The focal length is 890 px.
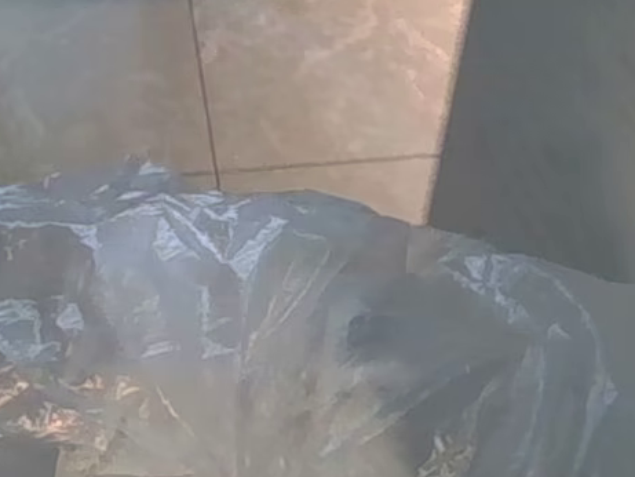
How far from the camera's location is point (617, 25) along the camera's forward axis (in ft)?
0.95

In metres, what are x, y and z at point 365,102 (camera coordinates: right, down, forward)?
(0.060, -0.193, 1.341)

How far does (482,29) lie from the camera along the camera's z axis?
39.7 cm

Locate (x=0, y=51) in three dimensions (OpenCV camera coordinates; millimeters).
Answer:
(-516, -306, 1409)

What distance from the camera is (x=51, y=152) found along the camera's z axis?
1219mm

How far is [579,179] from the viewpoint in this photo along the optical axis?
320mm

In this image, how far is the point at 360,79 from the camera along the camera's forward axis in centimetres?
139.0

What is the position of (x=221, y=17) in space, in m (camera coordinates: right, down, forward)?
(-0.167, -0.366, 1.511)

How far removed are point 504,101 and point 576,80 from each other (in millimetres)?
62

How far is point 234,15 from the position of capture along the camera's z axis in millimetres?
1512

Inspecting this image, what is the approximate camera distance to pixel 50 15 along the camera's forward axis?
58.90 inches

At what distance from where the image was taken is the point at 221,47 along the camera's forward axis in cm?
143.7

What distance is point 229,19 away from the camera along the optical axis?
1504 mm
